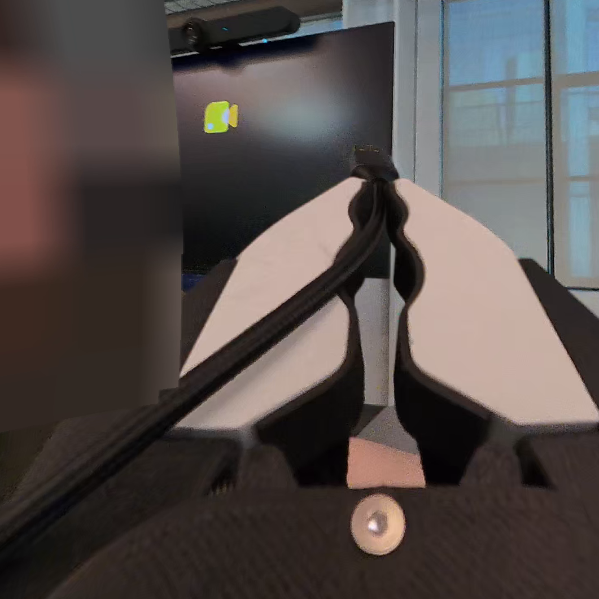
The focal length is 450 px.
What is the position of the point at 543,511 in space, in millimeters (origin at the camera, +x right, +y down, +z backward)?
(28, 23, -52)

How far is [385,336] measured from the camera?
300.3 cm

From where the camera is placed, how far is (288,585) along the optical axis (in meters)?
0.053

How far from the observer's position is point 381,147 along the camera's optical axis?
61.17 inches

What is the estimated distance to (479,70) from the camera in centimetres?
271.1

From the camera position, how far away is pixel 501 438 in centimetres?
6.4

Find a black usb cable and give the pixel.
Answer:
[265,328]

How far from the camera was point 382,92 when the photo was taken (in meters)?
1.539

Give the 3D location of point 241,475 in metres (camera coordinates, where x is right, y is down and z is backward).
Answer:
(-0.006, 0.021, -0.066)

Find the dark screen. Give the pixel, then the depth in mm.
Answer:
(289,135), 1750 mm

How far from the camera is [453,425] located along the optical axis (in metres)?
0.070

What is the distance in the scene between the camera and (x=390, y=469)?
63.0 centimetres
